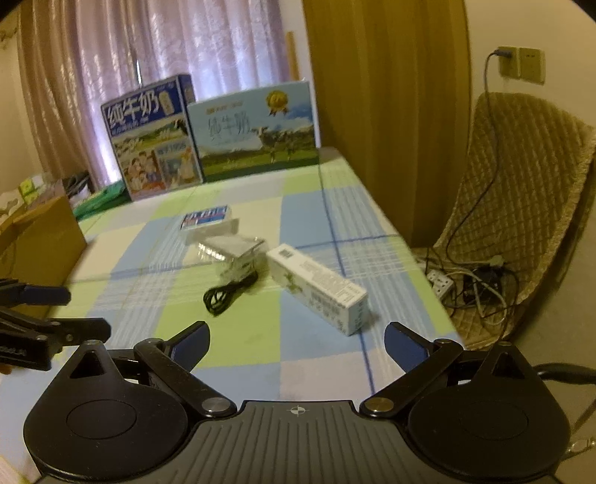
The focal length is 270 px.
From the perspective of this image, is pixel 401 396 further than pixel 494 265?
No

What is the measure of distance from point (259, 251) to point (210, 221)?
0.399 ft

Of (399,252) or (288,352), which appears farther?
(399,252)

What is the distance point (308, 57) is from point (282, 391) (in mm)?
756

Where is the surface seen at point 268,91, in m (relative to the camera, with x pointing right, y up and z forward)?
(-0.061, 0.355, 0.518)

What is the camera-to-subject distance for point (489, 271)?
24.37 inches

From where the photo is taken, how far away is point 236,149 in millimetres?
593

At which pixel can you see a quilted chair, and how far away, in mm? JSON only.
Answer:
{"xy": [522, 208], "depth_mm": 490}

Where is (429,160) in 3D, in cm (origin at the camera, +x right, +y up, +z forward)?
(42.1, 30.8, 77.7)

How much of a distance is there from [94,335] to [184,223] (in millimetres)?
288

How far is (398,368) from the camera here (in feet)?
0.70

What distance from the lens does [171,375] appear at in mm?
66

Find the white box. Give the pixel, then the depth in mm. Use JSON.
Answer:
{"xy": [320, 289], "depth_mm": 251}

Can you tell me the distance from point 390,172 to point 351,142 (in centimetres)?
15.8

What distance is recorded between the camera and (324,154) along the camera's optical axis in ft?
2.26

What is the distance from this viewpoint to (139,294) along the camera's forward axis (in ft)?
1.12

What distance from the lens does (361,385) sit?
0.21 meters

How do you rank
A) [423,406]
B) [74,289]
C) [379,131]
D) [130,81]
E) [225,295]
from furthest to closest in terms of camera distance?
[130,81] → [379,131] → [74,289] → [225,295] → [423,406]

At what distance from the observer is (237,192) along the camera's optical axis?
22.22 inches
